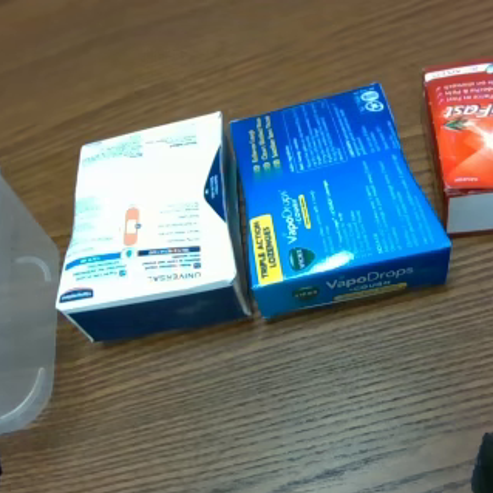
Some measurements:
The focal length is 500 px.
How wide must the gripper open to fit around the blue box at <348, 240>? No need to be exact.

73 mm

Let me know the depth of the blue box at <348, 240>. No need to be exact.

207 mm

